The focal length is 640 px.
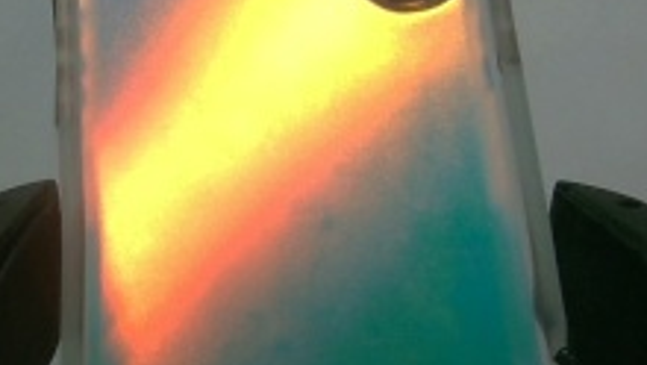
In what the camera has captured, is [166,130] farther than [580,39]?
No

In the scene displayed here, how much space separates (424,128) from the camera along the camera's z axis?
89mm

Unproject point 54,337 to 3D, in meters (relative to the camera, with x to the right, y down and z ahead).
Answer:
(-0.037, 0.021, 0.084)

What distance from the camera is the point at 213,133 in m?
0.09

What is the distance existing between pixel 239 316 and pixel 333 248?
15 millimetres

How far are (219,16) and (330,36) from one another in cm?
1.6

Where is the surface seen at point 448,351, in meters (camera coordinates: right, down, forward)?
(0.015, 0.021, 0.083)

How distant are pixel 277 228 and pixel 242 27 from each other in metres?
0.03

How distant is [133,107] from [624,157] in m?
0.12

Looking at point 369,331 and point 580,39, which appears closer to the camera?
point 369,331

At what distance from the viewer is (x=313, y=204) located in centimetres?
8.6

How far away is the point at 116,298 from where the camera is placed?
8.1 cm

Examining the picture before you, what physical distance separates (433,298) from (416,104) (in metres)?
0.03

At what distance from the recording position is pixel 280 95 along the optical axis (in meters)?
0.09

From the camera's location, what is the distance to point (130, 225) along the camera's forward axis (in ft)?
0.28

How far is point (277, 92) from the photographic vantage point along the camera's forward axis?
8.9 centimetres

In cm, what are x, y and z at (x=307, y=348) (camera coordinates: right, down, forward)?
(-0.2, 2.1, 8.2)

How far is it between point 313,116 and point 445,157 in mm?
19

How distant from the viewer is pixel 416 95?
90 mm

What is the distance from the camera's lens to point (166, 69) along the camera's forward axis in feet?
0.29

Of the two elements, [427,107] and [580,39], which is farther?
[580,39]
